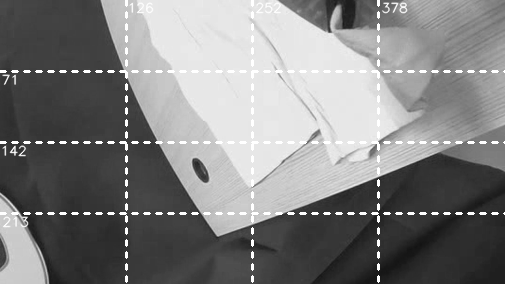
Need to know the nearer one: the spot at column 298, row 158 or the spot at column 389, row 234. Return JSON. {"answer": "spot at column 298, row 158"}
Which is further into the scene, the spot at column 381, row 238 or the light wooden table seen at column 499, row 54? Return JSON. {"answer": "spot at column 381, row 238"}
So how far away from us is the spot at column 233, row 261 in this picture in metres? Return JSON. {"answer_m": 0.573}
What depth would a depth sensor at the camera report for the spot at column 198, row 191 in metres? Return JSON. {"answer_m": 0.656}
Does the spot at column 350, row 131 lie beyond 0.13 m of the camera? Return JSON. {"answer": true}
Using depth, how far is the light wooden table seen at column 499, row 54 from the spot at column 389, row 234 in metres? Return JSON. {"answer_m": 0.575}
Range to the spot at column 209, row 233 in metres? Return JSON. {"answer_m": 0.696}
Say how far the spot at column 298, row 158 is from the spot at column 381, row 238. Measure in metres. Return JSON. {"answer_m": 0.404}
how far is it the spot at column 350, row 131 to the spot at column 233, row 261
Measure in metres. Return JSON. {"answer_m": 0.436}
